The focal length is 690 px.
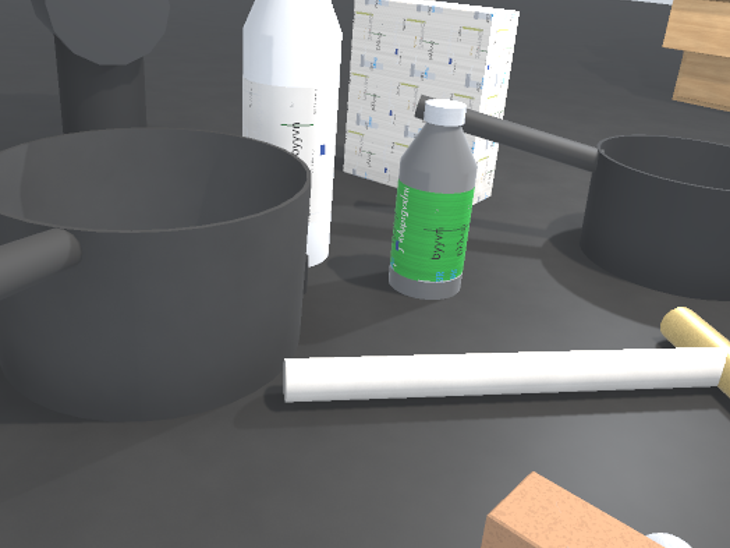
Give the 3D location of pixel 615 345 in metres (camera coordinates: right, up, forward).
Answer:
(0.178, -0.050, 0.504)

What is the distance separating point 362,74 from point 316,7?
26.4cm

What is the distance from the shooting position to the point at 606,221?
609mm

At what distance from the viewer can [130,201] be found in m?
0.522

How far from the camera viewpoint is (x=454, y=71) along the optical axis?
68.9 cm

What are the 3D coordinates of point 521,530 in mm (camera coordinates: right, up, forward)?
(54, -87, 246)

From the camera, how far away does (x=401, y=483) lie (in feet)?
1.189

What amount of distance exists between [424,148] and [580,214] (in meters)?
0.308

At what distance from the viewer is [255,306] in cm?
39.2

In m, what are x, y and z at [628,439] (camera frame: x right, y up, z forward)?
(0.151, -0.094, 0.409)

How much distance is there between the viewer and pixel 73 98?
65.9cm

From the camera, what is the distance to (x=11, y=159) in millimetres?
438

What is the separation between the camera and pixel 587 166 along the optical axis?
0.625 meters

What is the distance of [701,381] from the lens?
45.1 centimetres
